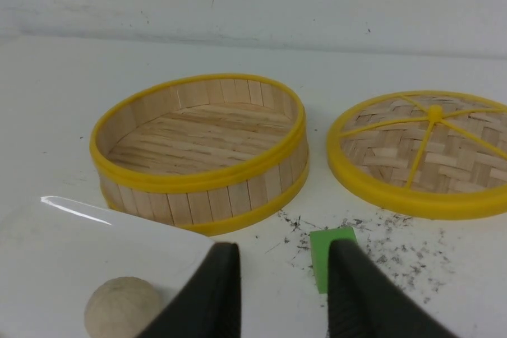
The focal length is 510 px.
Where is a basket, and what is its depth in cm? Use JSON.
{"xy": [199, 144], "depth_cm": 55.5}
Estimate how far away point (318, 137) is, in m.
0.591
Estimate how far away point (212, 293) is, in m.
0.090
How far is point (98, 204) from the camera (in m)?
0.526
